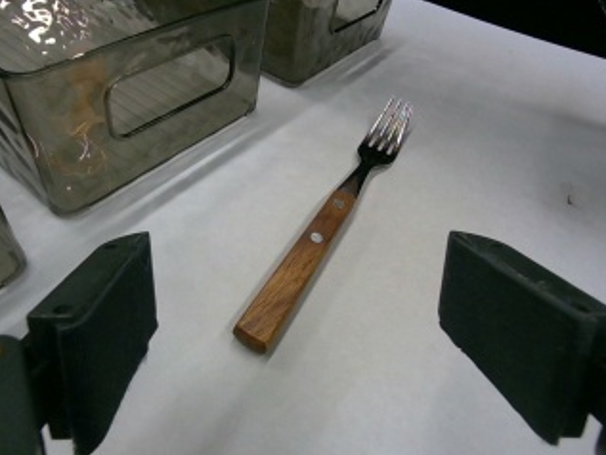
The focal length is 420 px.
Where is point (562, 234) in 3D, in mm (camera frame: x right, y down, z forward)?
(150, 4, 254)

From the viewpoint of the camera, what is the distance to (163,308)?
0.567 feet

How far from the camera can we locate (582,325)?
68mm

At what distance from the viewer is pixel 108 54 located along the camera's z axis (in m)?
0.161

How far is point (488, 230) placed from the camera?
0.244m

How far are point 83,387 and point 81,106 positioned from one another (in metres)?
0.137

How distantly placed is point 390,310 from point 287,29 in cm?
20.1

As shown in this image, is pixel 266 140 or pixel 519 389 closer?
pixel 519 389

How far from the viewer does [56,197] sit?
0.602ft

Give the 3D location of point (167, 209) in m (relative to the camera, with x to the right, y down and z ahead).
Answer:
(-0.070, -0.009, 0.210)

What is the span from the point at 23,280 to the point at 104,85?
90 millimetres

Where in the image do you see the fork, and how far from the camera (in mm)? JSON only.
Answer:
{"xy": [320, 236], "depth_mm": 202}

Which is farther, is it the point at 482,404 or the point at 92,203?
the point at 92,203

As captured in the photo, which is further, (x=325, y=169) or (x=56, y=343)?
(x=325, y=169)

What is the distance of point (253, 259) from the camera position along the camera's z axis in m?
0.199

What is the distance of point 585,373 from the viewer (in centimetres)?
7.0

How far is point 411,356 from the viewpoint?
0.595 ft

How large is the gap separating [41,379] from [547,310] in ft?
0.271
